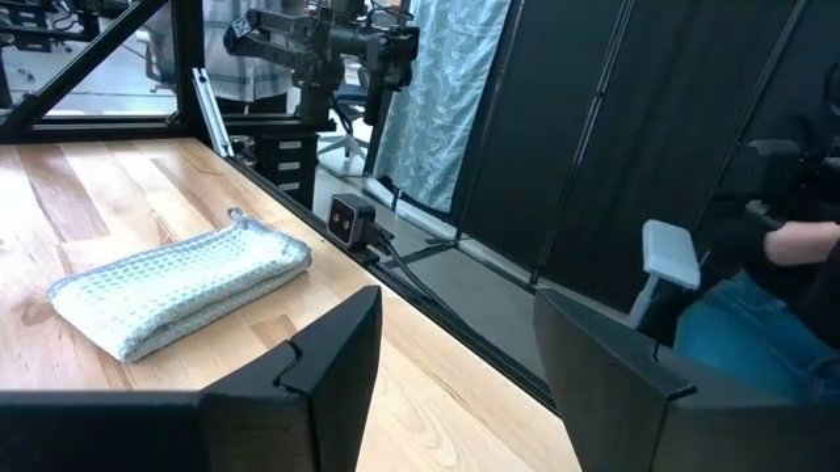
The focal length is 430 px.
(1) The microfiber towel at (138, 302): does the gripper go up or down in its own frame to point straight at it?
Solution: down
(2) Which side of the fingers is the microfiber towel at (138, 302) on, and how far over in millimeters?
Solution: 219 left
